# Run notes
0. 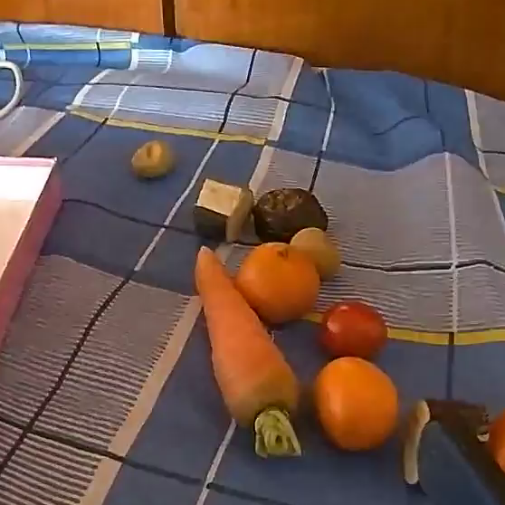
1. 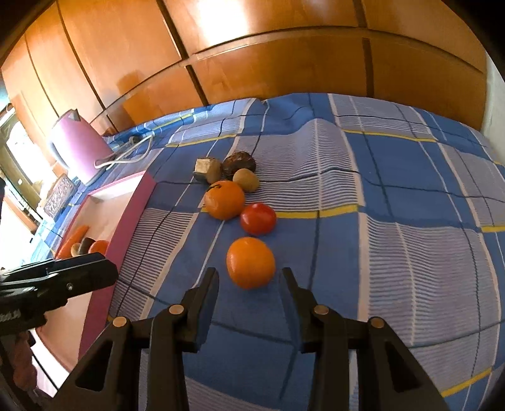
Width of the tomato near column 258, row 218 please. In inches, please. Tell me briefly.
About 1.3 inches across.
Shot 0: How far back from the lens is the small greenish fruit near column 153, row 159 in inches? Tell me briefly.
Around 13.7 inches.
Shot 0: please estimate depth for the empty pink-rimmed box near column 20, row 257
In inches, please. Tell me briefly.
The depth is 10.7 inches.
